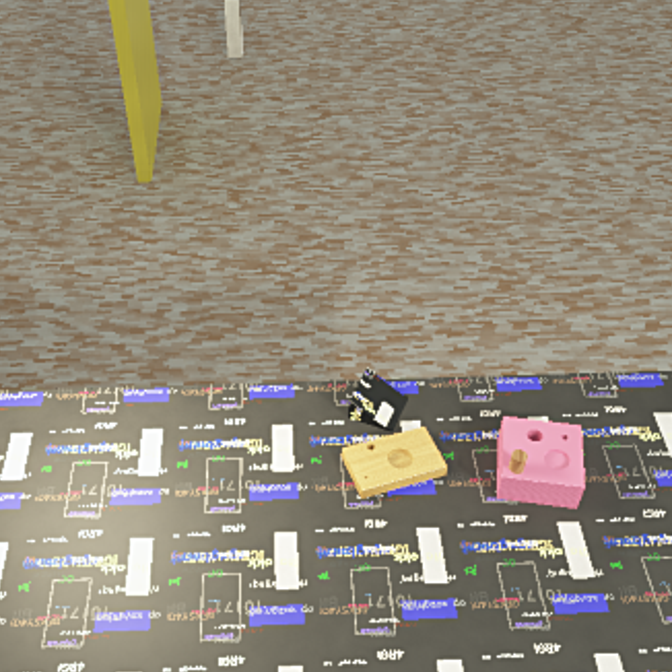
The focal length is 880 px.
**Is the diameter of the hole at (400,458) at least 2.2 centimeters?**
yes

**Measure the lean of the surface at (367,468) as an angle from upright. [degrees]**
about 89°

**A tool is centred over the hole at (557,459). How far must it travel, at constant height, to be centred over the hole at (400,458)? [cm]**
about 18.3 centimeters

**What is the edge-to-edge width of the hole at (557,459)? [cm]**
about 3.0 centimeters

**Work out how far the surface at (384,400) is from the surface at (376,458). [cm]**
about 10.0 centimeters

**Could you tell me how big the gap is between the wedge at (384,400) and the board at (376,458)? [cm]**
about 1.6 centimeters

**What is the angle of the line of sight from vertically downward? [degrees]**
about 47°

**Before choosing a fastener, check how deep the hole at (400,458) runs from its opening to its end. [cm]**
about 0.9 centimeters

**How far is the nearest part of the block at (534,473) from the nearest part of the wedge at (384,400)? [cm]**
about 12.7 centimeters

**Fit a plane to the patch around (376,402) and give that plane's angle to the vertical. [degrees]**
about 62°

